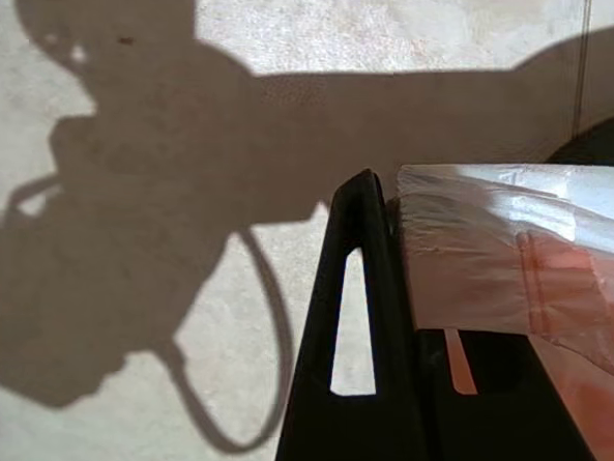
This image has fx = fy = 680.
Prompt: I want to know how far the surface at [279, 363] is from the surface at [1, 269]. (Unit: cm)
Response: In the real scene, the surface at [279, 363] and the surface at [1, 269] are separated by 14.9 cm, point to point.

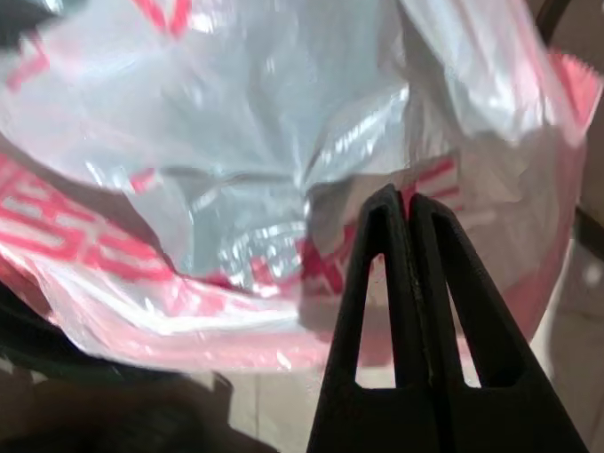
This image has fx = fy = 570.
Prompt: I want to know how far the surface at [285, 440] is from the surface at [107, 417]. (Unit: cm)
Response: In the real scene, the surface at [285, 440] and the surface at [107, 417] are separated by 24.0 cm, point to point.

